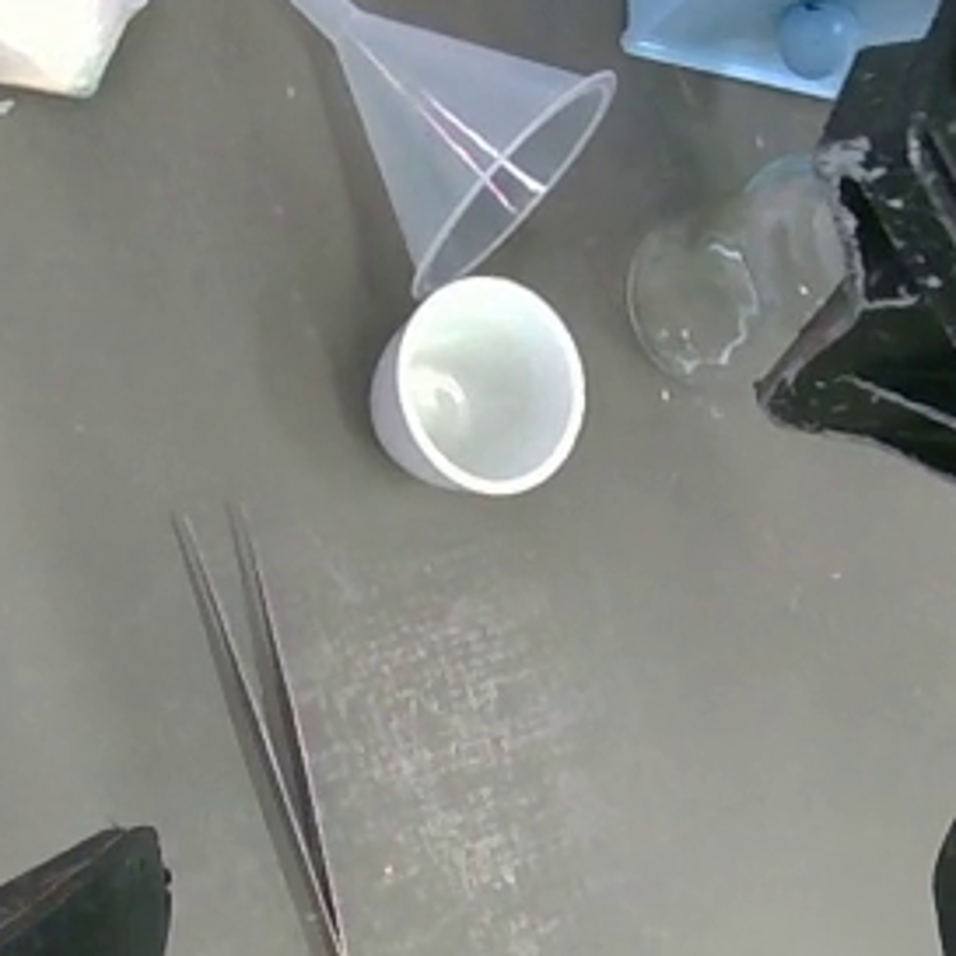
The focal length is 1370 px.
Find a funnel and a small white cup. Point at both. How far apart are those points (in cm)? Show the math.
Funnel: at (474, 131), depth ≈ 28.1 cm
Small white cup: at (474, 393), depth ≈ 31.7 cm
Gap across the image ≈ 4.7 cm
Depth gap = 31.7 − 28.1 = 3.6 cm
Straight-line distance = √(gap across the image² + depth gap²) = √(4.7² + 3.6²) = 5.9 cm
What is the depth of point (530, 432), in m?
0.308
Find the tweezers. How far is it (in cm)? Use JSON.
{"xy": [281, 754], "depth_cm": 31.1}
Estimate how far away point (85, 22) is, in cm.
25.7
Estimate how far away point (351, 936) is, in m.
0.319
